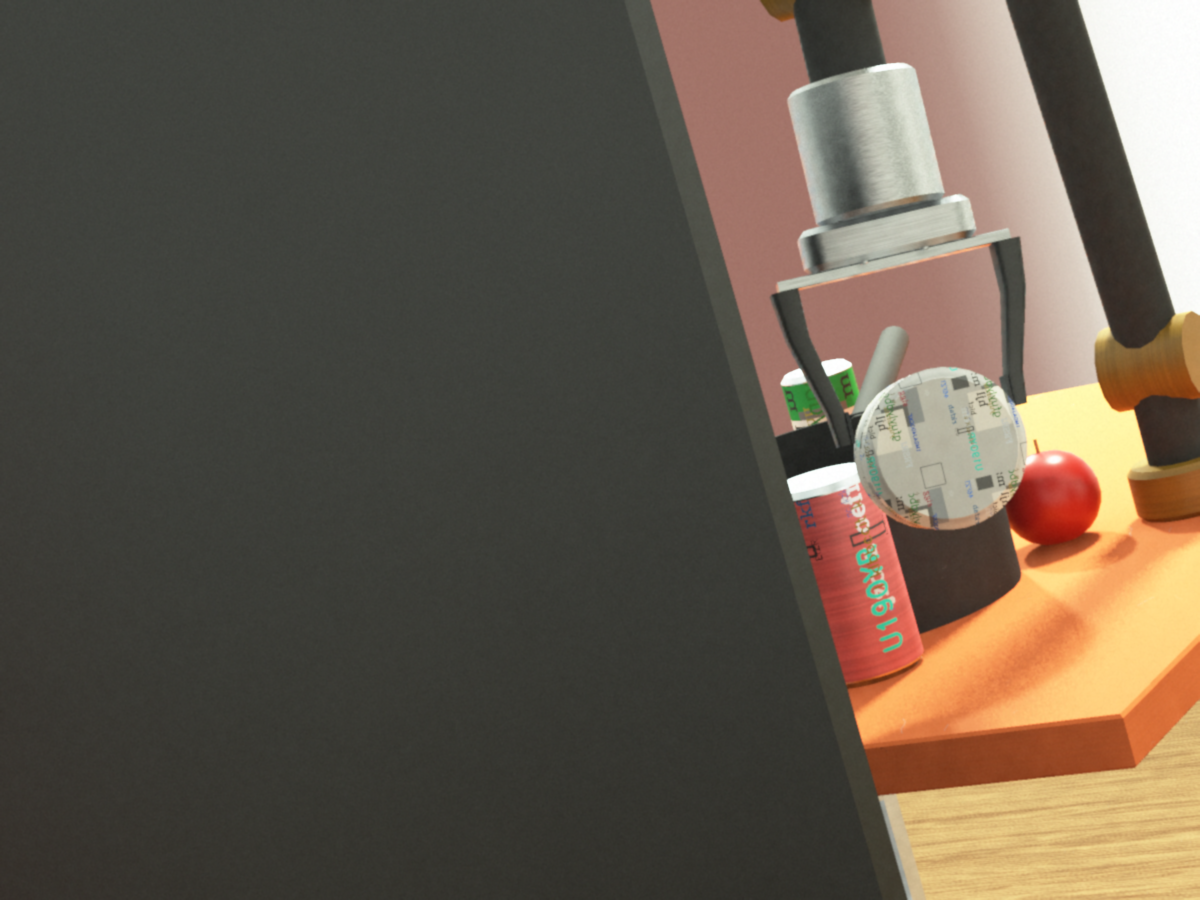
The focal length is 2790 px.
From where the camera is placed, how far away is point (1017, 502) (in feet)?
6.040

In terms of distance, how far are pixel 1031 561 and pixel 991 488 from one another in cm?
34.7

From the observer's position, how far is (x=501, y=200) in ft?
3.868

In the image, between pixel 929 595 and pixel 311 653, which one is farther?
pixel 929 595

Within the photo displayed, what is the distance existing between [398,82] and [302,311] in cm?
12.1

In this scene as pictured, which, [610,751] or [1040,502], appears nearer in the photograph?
[610,751]

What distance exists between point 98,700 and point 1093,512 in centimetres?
74.3

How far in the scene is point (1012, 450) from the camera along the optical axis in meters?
1.500

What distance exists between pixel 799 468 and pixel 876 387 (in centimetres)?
8.7

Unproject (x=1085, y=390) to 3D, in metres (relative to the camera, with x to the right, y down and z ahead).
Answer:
(0.419, -0.051, 2.413)

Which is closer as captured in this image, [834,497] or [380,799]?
[380,799]

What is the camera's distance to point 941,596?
5.676 feet

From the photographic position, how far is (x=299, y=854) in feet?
4.388

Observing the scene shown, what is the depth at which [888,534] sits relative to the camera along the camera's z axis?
1647 mm

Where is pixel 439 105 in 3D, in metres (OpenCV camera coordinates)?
(-0.068, -0.146, 1.182)

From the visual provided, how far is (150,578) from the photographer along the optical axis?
52.66 inches

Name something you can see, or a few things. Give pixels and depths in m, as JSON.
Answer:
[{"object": "jar", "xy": [941, 449], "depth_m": 1.500}]

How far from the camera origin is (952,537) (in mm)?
1733
